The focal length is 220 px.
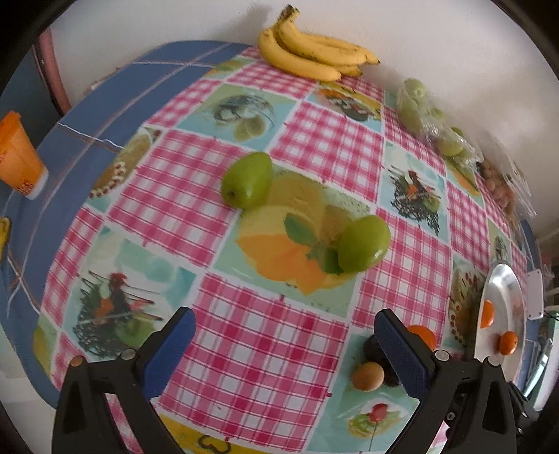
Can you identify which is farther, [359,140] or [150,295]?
[359,140]

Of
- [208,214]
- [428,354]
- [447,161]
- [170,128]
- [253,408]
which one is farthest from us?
[447,161]

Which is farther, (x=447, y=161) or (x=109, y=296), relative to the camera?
(x=447, y=161)

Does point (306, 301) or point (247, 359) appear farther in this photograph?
point (306, 301)

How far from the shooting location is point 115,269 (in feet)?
0.47

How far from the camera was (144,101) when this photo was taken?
0.706ft

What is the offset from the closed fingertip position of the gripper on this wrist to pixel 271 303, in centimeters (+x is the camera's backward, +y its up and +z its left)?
(-3.1, -1.0, 0.9)

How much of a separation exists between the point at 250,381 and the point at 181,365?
54 millimetres

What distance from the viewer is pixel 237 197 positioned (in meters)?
0.16

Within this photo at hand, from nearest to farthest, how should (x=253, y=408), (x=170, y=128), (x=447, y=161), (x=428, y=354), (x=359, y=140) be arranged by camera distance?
(x=428, y=354) → (x=253, y=408) → (x=170, y=128) → (x=359, y=140) → (x=447, y=161)

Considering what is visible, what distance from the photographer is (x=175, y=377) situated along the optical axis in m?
0.13

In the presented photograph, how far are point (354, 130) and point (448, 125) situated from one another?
0.884 feet

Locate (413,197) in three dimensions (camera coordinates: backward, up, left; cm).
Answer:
(-22.8, 6.1, -16.3)

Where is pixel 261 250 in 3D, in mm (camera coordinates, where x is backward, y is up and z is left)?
(-174, -4, 18)

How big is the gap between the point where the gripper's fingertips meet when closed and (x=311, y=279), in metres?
0.05

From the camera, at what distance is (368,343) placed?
0.15 m

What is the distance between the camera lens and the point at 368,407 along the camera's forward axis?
0.14 metres

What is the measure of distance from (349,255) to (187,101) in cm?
28.0

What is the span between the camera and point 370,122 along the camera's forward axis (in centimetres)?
26.0

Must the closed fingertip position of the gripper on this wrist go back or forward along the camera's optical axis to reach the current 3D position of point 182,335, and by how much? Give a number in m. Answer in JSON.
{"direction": "back", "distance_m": 0.043}

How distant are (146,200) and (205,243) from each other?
7.8cm

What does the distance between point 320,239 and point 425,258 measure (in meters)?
0.13

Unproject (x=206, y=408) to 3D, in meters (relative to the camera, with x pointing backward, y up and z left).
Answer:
(-0.123, -0.125, 0.059)

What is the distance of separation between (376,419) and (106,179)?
367 millimetres

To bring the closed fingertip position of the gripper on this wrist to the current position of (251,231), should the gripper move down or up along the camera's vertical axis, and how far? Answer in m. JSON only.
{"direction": "up", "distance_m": 0.047}

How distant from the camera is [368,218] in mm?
165

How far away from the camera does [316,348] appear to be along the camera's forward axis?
0.15 meters
